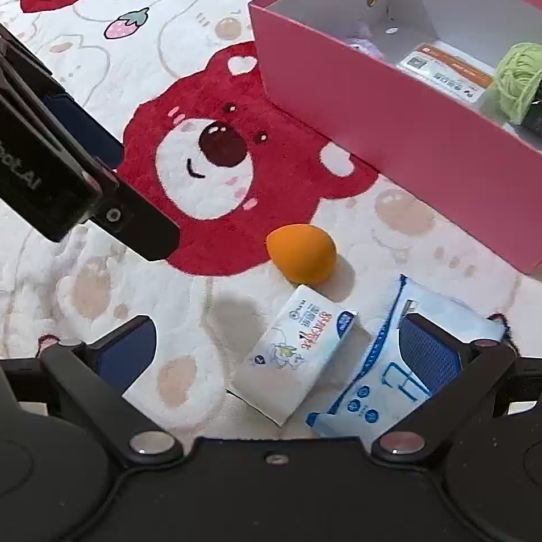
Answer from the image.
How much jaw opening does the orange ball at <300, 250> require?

45mm.

